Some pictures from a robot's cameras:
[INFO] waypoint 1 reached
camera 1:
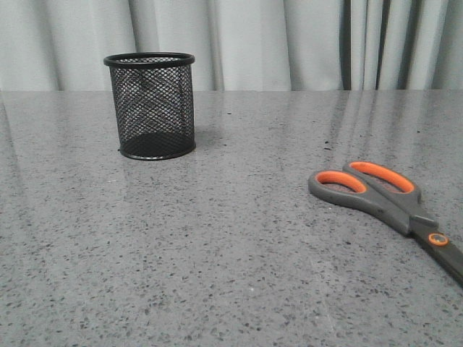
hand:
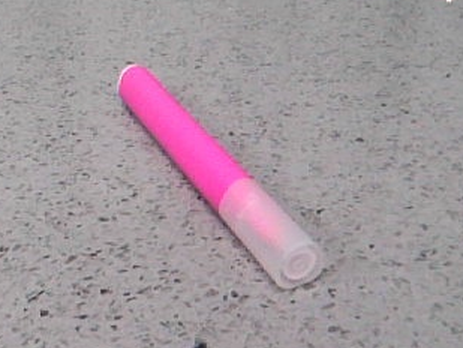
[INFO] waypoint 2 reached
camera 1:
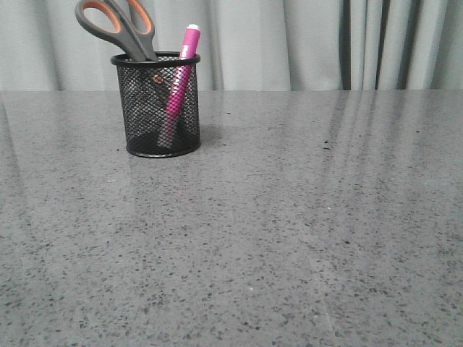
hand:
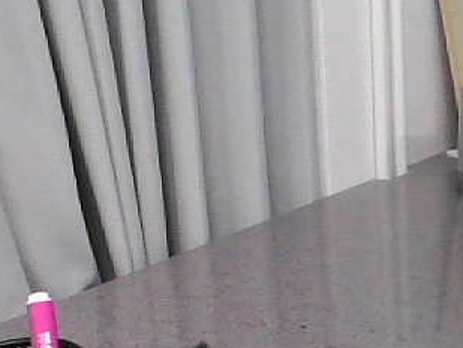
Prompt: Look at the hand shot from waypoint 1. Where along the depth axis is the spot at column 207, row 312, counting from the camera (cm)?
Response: About 19.0 cm.

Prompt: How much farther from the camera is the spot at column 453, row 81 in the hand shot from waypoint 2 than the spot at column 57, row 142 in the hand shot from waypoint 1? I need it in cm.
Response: 100.4 cm.

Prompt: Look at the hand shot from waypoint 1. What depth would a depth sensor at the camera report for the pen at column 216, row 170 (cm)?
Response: About 22.4 cm.

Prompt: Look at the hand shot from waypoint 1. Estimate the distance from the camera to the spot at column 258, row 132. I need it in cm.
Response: About 26.9 cm.

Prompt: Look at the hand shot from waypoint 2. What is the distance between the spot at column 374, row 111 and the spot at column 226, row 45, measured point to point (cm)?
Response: About 33.7 cm.

